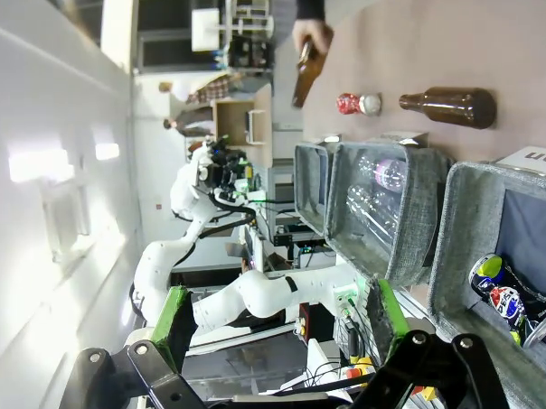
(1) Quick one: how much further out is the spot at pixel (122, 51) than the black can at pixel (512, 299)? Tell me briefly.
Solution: It's 4.057 metres farther away.
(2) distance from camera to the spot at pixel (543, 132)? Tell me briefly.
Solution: Close to 0.284 metres.
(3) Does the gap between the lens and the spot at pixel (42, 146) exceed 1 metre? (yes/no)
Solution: yes
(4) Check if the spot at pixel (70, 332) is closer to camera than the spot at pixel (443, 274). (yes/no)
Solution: no
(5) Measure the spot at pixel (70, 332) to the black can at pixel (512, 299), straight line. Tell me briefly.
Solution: I'd say 3.008 metres.
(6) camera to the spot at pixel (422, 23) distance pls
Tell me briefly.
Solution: About 0.470 metres from the camera.
